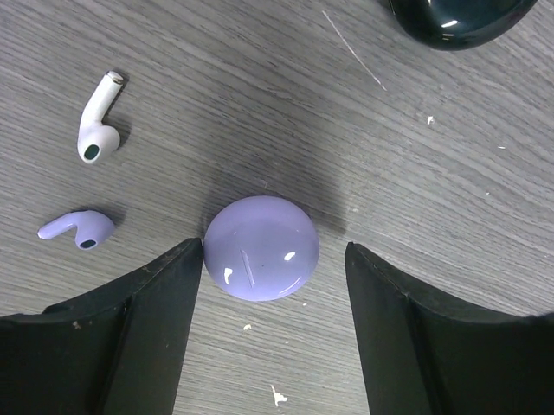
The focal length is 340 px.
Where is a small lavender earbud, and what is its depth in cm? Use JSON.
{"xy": [95, 226], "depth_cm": 13.6}
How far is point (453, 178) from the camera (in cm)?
14.9
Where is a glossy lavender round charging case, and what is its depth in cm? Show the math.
Location: (260, 241)
Opposite edges: (204, 248), (318, 248)
Size in pixels = 318 - 204 = 114 px
Real size: about 4.7 cm
Distance from the camera = focal length * real size / size in pixels = 340 * 4.7 / 114 = 14.0 cm
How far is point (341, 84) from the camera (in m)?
0.126
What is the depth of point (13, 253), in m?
0.152
